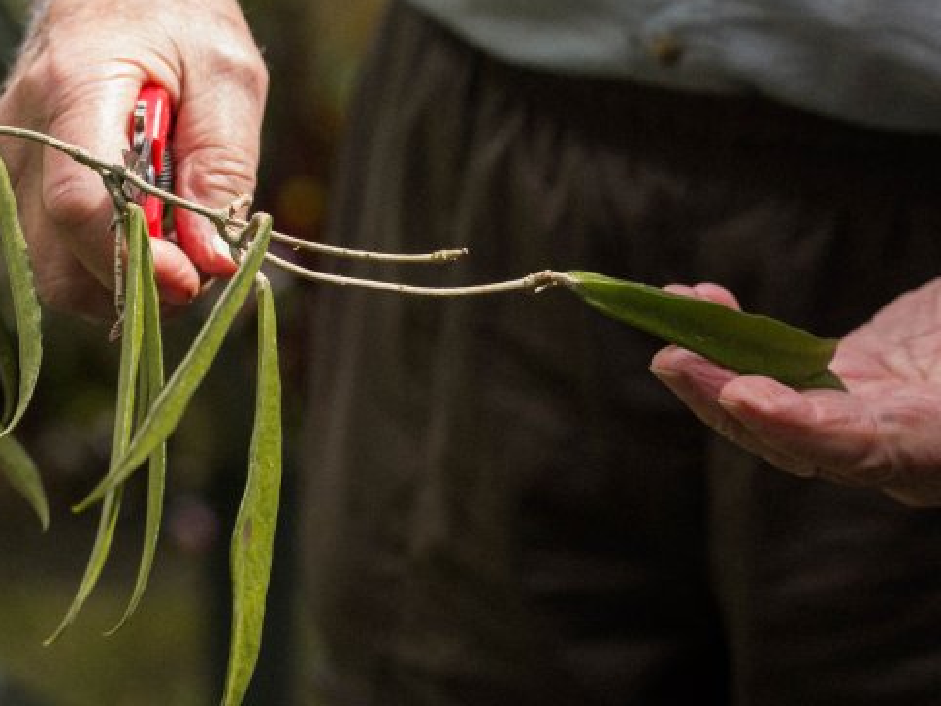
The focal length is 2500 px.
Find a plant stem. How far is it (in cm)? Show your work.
Pixel: (421, 289)
Opposite edges: (266, 258), (569, 282)
Size in the image = √((569 - 266)² + (282 - 258)²) = 304 px
True size ≈ 10.8 cm
Distance = focal length · true size / size in the image = 2500 · 10.8 / 304 = 88.8 cm
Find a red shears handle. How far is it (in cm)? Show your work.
Pixel: (158, 148)
Opposite edges: (150, 86), (158, 235)
Size in the image = √((158 - 150)² + (235 - 86)²) = 149 px
True size ≈ 5.7 cm
Distance = focal length · true size / size in the image = 2500 · 5.7 / 149 = 95.6 cm
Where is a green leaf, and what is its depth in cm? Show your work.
Pixel: (123, 414)
Opposite edges: (49, 642), (138, 208)
Size in the image = √((138 - 49)² + (642 - 208)²) = 443 px
True size ≈ 14.5 cm
Distance = focal length · true size / size in the image = 2500 · 14.5 / 443 = 81.8 cm
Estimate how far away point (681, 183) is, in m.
1.277
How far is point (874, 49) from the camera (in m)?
1.190
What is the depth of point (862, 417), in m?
0.997
